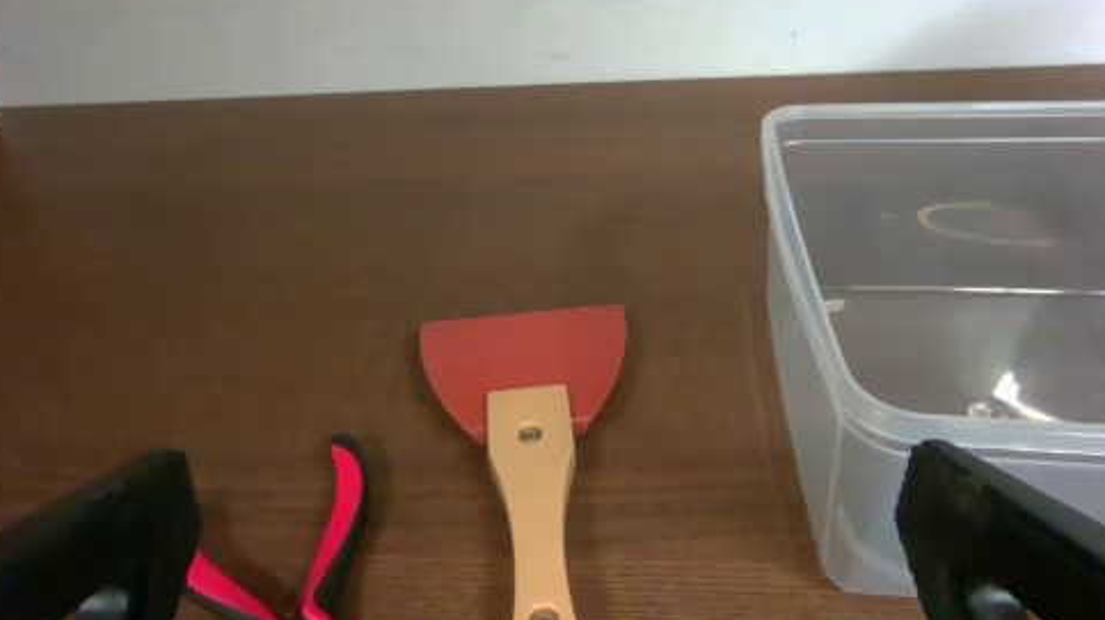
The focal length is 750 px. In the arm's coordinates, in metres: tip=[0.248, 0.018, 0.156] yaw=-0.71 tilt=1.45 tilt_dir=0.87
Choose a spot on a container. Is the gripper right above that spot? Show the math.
Container: at (1026, 245)
Going straight down, the gripper lands: below the picture
Gap right in the picture ~ 0.211 m
Gap up in the picture ~ 0.221 m
Picture right, in the arm's axes = (cos(yaw), sin(yaw)) = (cos(-0.71), sin(-0.71)) = (0.758, -0.652)
Picture up, in the arm's axes = (-sin(yaw), cos(yaw)) = (0.652, 0.758)
Move = gap right * picture right + gap up * picture up = 0.211 * (0.758, -0.652) + 0.221 * (0.652, 0.758) = (0.304, 0.030) m
Goal = tip + move = (0.248, 0.018) + (0.304, 0.030) = (0.552, 0.048) m
Length of the move = sqrt(0.304**2 + 0.030**2) = 0.305 m
Lined up (within 0.02 m)? 0.305 >= 0.02, so no
